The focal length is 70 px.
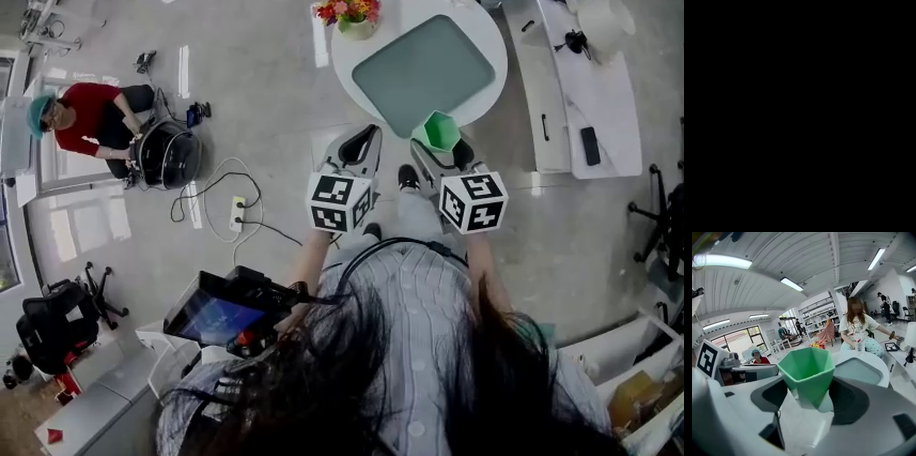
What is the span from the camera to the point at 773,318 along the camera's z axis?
4708 millimetres

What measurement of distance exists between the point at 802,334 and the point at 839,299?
3.912 metres

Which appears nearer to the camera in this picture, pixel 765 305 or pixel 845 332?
pixel 845 332

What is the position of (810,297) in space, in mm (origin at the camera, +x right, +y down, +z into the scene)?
(377, -2721, 3331)

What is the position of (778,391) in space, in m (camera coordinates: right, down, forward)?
(-0.031, 0.056, 0.066)

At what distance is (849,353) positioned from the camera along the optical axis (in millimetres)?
470

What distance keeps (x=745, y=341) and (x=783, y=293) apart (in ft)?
12.478

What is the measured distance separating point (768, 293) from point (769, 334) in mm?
2967

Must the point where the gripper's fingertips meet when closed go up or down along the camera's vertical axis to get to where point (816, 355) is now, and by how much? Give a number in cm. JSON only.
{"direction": "up", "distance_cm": 3.5}

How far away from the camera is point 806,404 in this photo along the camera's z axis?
7.5cm

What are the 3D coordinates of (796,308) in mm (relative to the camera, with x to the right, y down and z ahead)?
(-632, -2853, 4967)

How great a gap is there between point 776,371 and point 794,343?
415.3cm

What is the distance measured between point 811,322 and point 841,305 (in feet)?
9.298

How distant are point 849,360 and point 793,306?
14.494 feet

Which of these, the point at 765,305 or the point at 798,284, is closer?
the point at 798,284

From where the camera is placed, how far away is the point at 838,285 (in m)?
2.531

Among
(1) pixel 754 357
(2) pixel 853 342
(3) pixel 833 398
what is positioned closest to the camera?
(3) pixel 833 398

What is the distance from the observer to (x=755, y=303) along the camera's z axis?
93.04 inches

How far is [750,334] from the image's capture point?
392.5cm

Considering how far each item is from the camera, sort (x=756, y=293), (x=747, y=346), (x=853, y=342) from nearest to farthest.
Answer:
1. (x=853, y=342)
2. (x=756, y=293)
3. (x=747, y=346)

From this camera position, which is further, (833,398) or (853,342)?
(853,342)

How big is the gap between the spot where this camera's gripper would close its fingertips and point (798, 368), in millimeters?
14

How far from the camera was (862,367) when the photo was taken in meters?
0.285

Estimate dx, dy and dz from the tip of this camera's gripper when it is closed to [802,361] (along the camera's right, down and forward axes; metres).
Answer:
(0.000, -0.024, -0.004)

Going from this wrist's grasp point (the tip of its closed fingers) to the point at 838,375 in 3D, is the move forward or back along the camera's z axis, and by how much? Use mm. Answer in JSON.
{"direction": "forward", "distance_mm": 213}

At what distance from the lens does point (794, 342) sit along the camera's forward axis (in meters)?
4.267

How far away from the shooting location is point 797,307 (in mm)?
4922
